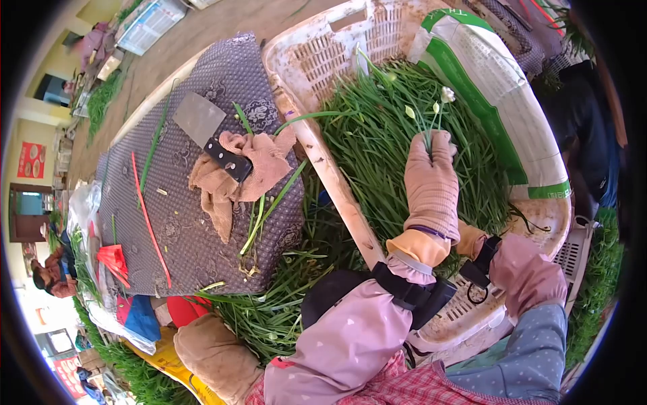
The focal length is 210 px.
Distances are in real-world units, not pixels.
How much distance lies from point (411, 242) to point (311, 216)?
0.340 meters

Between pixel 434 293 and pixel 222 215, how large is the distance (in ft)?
0.990

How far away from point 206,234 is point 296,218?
6.10 inches

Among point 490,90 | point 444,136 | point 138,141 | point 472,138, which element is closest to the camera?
point 444,136

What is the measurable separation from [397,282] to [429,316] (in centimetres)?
7.5

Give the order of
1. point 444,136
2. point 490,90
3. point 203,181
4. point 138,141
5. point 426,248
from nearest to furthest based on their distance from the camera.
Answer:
point 426,248 → point 444,136 → point 203,181 → point 490,90 → point 138,141

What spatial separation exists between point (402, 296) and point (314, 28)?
47.7 cm

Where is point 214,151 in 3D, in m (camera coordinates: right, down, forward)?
(-0.145, -0.066, 0.265)

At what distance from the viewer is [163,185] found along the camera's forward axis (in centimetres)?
32.9

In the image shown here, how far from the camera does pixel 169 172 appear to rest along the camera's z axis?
0.327 meters

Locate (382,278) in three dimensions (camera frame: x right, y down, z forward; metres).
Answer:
(0.069, 0.085, 0.199)

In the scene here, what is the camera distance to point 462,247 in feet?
1.025

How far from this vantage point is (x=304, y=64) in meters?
0.420

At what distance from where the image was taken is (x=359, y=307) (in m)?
0.177

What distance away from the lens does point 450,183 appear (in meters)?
0.188

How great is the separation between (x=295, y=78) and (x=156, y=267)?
1.795 ft

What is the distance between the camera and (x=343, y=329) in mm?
169

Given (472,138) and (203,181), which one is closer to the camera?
(203,181)

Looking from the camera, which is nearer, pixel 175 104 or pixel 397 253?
pixel 397 253

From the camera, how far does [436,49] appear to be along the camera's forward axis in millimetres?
382

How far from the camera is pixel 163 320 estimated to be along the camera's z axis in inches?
33.99

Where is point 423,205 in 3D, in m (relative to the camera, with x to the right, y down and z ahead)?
(0.111, 0.008, 0.197)

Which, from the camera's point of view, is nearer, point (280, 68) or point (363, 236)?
point (363, 236)
